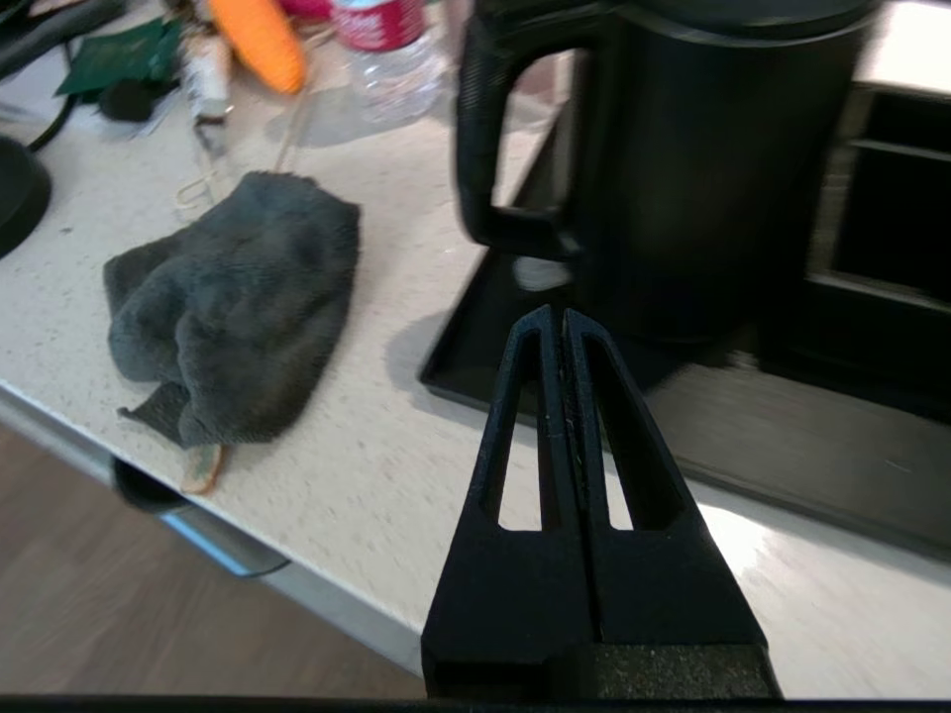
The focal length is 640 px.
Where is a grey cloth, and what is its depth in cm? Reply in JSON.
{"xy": [231, 293], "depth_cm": 36.5}
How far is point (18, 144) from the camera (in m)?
0.471
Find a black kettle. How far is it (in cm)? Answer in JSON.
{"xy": [711, 77], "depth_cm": 24.2}
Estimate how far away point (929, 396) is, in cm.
34.0
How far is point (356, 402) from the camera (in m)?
0.363
